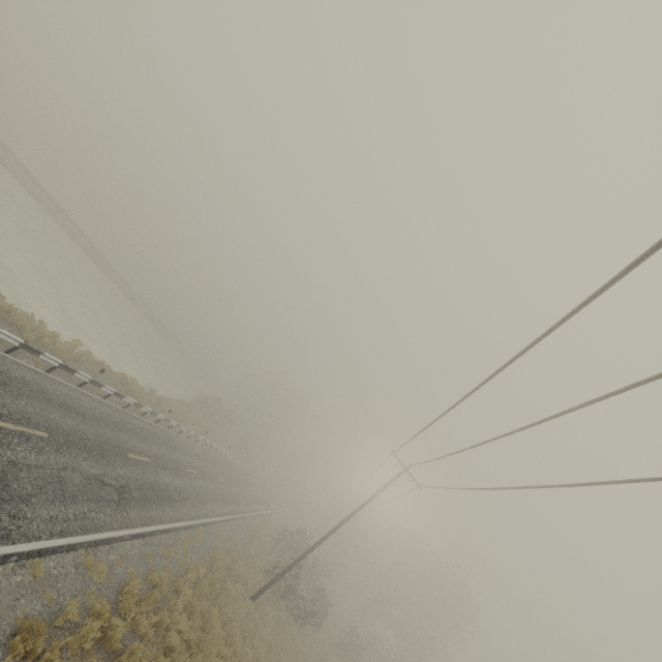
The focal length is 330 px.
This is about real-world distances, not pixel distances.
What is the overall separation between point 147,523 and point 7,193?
106 ft

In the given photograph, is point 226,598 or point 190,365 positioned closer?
point 226,598

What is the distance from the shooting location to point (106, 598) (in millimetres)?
9445

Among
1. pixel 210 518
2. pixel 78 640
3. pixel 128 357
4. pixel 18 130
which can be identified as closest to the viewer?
pixel 78 640

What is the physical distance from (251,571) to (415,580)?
27.0 m

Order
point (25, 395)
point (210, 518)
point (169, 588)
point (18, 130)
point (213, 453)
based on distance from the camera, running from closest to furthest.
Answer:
point (25, 395)
point (169, 588)
point (210, 518)
point (213, 453)
point (18, 130)

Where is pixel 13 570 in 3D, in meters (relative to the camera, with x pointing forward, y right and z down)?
(7.46, -7.15, 5.40)

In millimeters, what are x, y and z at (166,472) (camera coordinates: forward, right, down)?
(18656, -9299, 7958)

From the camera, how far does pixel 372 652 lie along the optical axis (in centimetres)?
3469

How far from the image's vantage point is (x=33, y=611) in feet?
24.1

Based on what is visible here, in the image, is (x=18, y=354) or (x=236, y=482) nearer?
(x=18, y=354)

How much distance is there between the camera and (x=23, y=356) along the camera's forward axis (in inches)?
526

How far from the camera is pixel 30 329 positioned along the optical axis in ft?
48.5

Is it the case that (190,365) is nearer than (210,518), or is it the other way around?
(210,518)

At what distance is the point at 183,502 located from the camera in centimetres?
1844

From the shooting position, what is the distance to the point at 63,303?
934 inches

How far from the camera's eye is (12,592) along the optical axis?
7191 mm

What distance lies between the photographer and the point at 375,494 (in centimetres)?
2134
